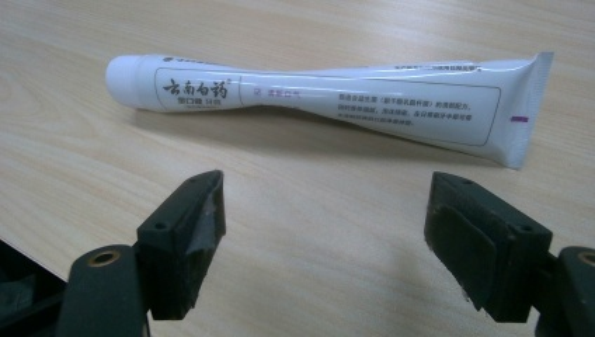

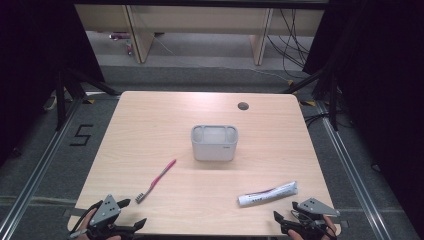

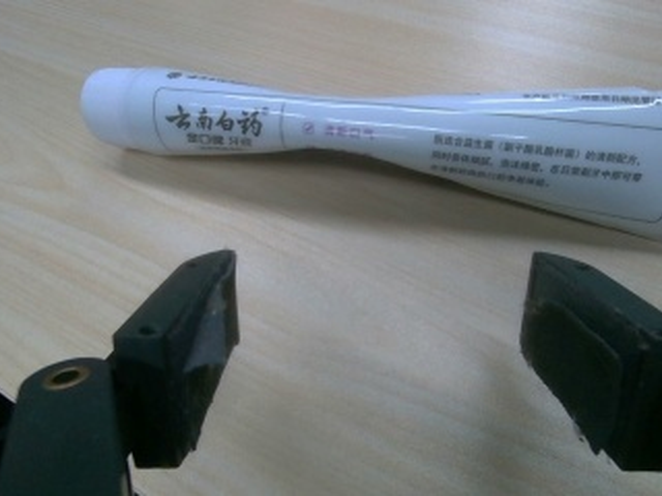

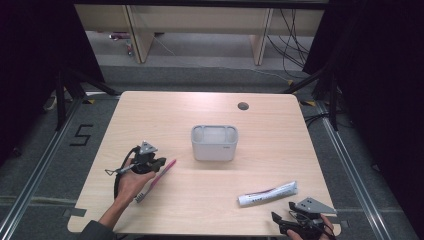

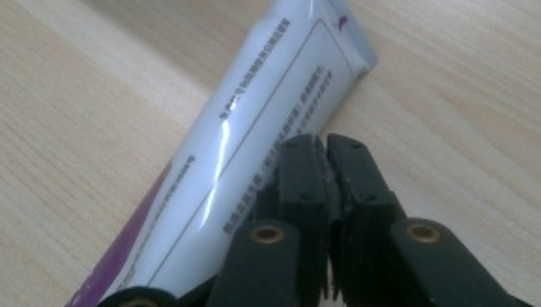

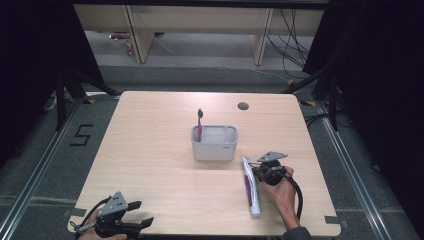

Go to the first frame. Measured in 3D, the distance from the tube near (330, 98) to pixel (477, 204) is 0.072 meters.
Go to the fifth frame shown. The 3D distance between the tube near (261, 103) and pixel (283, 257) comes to 0.050 meters.
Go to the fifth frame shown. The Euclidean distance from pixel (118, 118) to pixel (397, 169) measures 0.092 meters.
